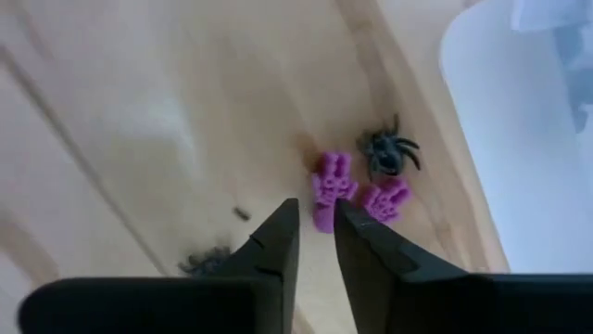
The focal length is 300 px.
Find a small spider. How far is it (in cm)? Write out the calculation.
Pixel: (385, 148)
Endpoints: (367, 157), (410, 141)
Span in pixels = √((410 - 367)² + (157 - 141)²) = 46 px
Real span ≈ 2.2 cm
Distance from the camera = focal length · real span / span in pixels = 300 · 2.2 / 46 = 14.3 cm
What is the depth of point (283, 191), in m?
0.13
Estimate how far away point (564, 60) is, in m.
0.14
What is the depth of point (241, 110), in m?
0.12
